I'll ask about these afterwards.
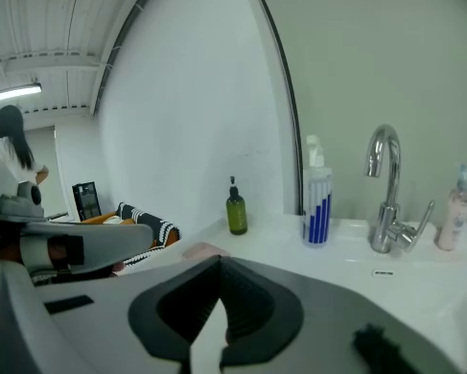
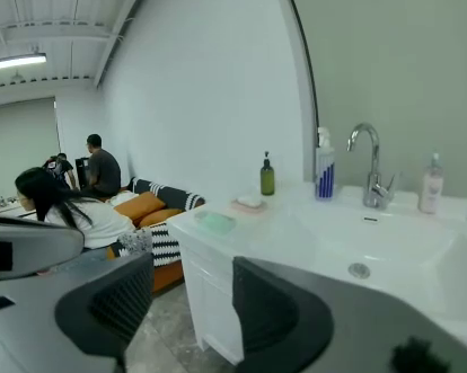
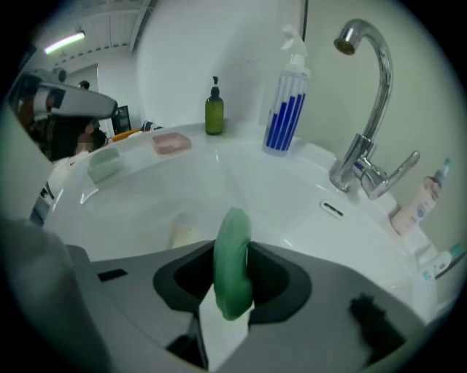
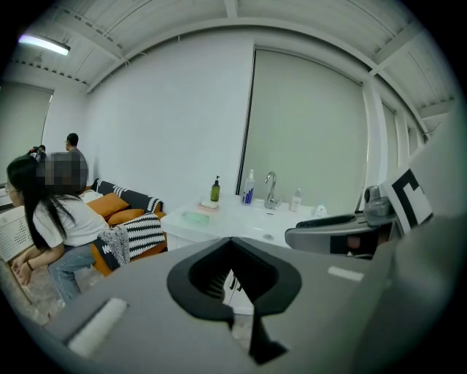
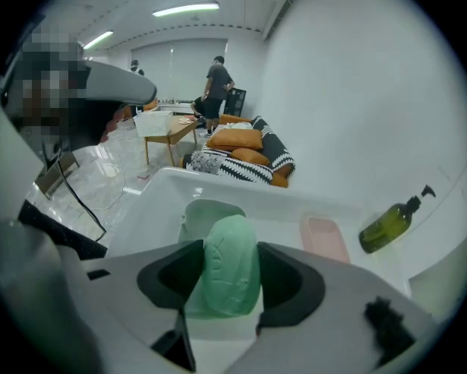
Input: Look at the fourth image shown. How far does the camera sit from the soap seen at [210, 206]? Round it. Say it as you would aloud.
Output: Sixty-three centimetres
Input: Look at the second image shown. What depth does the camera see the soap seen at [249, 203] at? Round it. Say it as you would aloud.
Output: Sixty-three centimetres
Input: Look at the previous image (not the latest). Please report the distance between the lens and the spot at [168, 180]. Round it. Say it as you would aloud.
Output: Ninety-one centimetres
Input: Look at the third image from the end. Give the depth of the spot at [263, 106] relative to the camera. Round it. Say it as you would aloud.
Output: Twenty-eight centimetres
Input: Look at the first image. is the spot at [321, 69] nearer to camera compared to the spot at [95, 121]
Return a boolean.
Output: True
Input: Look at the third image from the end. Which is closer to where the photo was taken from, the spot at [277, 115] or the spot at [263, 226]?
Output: The spot at [277, 115]
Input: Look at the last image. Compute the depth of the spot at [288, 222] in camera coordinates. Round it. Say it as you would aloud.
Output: Seventeen centimetres
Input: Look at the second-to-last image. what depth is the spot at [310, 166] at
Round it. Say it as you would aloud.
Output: Eighty-nine centimetres
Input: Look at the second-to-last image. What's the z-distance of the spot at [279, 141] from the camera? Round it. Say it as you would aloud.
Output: Ninety-one centimetres
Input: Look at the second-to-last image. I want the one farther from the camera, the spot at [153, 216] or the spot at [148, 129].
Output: The spot at [148, 129]
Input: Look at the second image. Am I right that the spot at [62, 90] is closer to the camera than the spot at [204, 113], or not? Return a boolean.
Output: False
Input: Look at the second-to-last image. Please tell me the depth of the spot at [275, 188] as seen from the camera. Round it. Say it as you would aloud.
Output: Ninety-five centimetres
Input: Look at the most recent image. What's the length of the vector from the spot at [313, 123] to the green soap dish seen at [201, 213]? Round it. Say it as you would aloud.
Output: Sixty-nine centimetres
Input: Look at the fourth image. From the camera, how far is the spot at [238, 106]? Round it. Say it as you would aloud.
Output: Seventy-seven centimetres
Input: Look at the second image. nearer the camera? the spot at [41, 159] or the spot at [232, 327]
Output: The spot at [232, 327]
